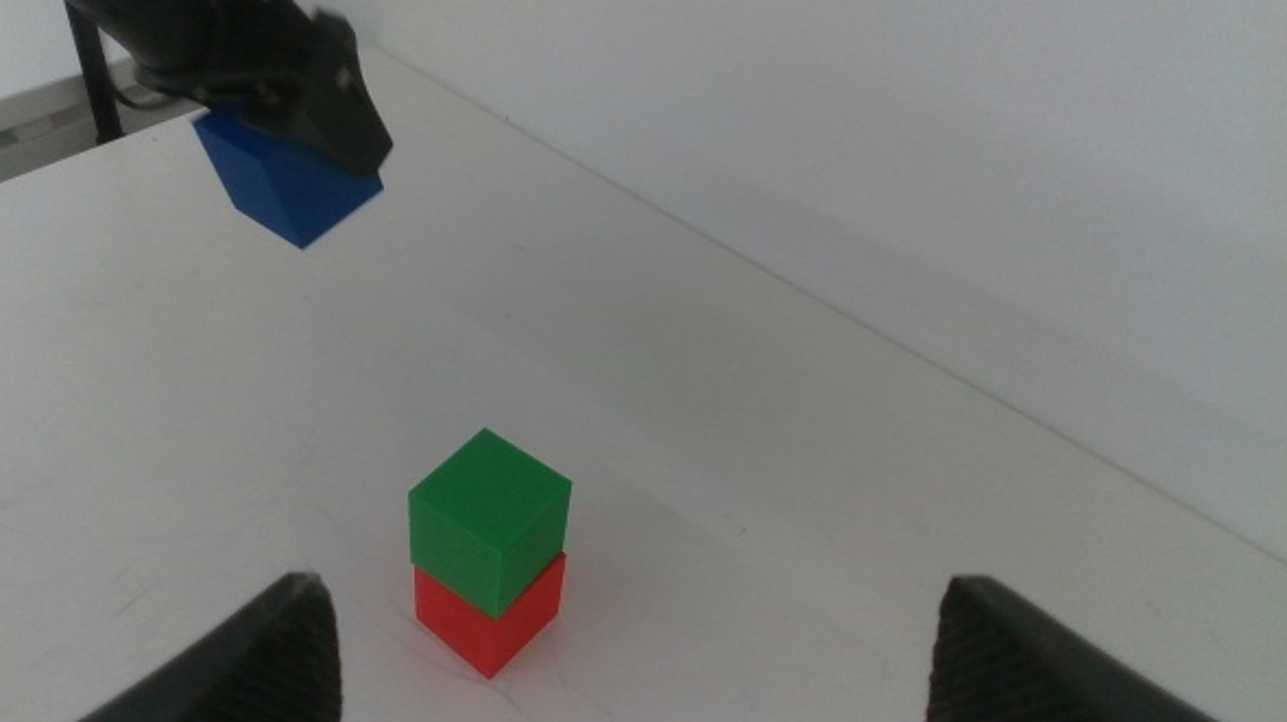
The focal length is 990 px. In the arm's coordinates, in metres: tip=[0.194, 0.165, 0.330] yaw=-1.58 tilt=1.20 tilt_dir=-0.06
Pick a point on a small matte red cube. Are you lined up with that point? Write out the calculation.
Small matte red cube: at (485, 640)
Going straight down, the gripper lands: below the image
Gap right in the image ≈ -0.018 m
Gap up in the image ≈ 0.193 m
Image right, in the arm's axes = (cos(yaw), sin(yaw)) = (cos(-1.58), sin(-1.58)) = (-0.009, -1.000)
Image up, in the arm's axes = (-sin(yaw), cos(yaw)) = (1.000, -0.009)
Move = gap right × image right + gap up × image up = -0.018 × (-0.009, -1.000) + 0.193 × (1.000, -0.009) = (0.193, 0.016) m
Goal = tip + move = (0.194, 0.165) + (0.193, 0.016) = (0.387, 0.181) m
Length of the move = √(0.193² + 0.016²) = 0.194 m
Lined up (within 0.02 m)? 0.194 ≥ 0.02, so no
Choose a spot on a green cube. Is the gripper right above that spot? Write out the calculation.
Green cube: at (489, 504)
Going straight down, the gripper lands: below the image
Gap right in the image ≈ -0.023 m
Gap up in the image ≈ 0.206 m
Image right, in the arm's axes = (cos(yaw), sin(yaw)) = (cos(-1.58), sin(-1.58)) = (-0.009, -1.000)
Image up, in the arm's axes = (-sin(yaw), cos(yaw)) = (1.000, -0.009)
Move = gap right × image right + gap up × image up = -0.023 × (-0.009, -1.000) + 0.206 × (1.000, -0.009) = (0.206, 0.021) m
Goal = tip + move = (0.194, 0.165) + (0.206, 0.021) = (0.400, 0.186) m
Length of the move = √(0.206² + 0.021²) = 0.207 m
Lined up (within 0.02 m)? 0.207 ≥ 0.02, so no
